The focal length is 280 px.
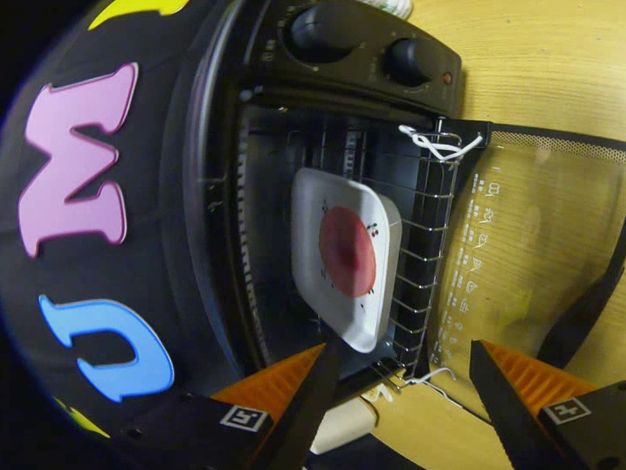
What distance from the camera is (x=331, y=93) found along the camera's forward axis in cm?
13.5

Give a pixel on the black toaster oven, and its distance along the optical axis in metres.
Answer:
(368, 83), 0.138 metres

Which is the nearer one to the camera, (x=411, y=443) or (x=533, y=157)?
(x=533, y=157)

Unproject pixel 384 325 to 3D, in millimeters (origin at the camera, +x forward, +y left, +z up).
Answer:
(206, -52, -81)

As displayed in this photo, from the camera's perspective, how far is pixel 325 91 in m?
0.133

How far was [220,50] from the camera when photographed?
9.9 centimetres

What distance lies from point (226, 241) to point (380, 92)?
0.127 m

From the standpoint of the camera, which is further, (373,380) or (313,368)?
(373,380)

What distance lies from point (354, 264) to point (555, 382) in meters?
0.165

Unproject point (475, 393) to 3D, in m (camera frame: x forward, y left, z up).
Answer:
(0.234, -0.164, -0.211)

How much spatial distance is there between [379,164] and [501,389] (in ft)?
0.753

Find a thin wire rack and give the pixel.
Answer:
(431, 256)

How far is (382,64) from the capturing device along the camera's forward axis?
5.35 inches

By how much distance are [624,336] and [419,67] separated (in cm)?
27.3

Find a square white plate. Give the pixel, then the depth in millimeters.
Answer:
(350, 256), 217 millimeters

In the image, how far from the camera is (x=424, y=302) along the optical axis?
213 millimetres

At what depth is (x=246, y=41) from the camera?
3.98 inches

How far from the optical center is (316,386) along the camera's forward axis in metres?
0.109

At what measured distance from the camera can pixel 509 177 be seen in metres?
0.172

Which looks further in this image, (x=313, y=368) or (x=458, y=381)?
(x=458, y=381)
